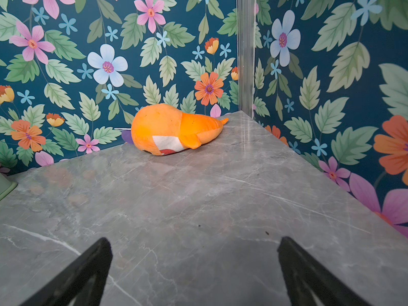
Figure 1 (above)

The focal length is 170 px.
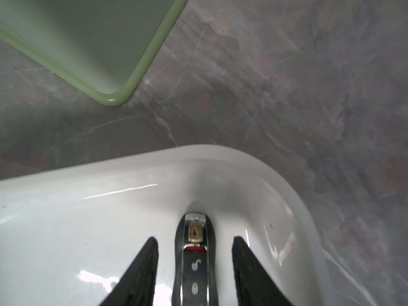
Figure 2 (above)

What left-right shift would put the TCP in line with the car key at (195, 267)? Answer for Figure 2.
0.004 metres to the right
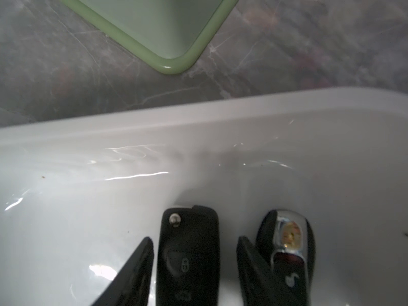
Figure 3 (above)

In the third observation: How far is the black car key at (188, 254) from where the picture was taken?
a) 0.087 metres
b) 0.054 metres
a
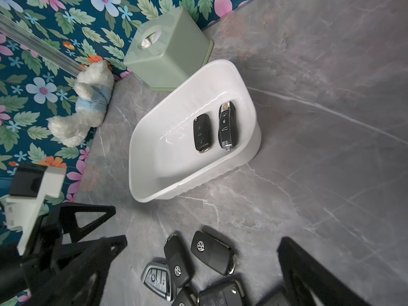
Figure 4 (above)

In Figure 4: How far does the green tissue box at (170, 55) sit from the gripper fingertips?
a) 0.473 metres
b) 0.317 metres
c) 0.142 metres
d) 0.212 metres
b
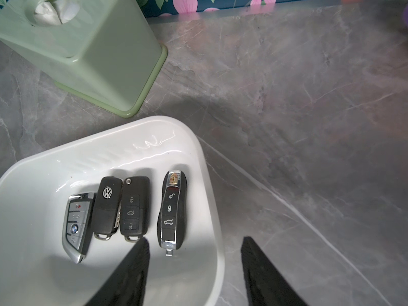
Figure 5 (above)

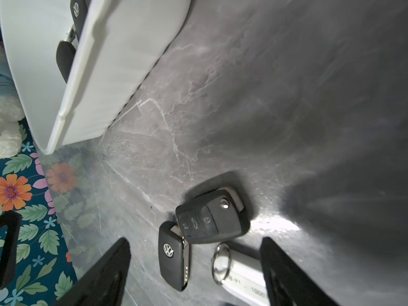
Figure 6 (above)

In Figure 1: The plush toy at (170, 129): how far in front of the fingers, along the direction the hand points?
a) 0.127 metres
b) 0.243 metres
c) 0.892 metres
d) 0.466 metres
b
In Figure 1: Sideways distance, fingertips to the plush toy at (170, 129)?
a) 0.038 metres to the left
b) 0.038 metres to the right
a
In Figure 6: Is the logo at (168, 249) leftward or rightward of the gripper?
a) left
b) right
a
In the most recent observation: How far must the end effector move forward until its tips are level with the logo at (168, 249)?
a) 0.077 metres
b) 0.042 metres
b
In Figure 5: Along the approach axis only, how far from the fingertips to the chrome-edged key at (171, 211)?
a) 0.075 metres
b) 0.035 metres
a
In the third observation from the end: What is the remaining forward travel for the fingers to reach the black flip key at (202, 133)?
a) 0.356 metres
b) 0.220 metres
b
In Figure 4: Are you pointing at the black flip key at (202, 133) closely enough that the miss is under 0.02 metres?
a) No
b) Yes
a
